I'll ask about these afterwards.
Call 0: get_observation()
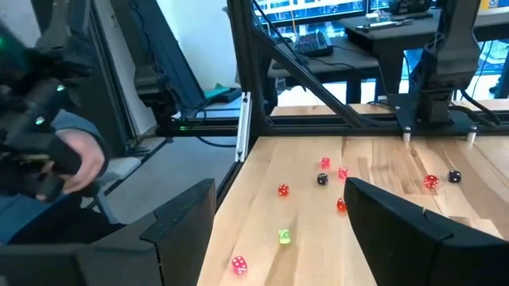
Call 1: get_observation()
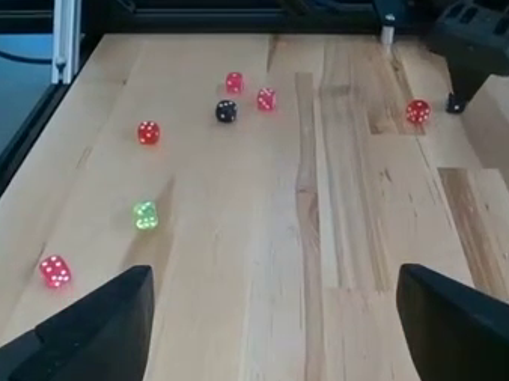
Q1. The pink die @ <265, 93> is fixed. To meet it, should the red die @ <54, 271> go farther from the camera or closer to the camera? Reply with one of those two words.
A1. Farther.

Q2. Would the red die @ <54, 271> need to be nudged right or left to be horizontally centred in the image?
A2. Right.

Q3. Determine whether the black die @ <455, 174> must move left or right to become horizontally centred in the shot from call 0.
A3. Left.

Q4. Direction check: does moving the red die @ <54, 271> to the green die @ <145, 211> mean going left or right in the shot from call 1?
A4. Right.

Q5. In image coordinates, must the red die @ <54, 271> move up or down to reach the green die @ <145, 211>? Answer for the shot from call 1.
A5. Up.

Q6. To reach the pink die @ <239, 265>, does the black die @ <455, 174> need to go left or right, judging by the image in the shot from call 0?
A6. Left.

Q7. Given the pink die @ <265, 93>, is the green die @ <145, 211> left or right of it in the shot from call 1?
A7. Left.

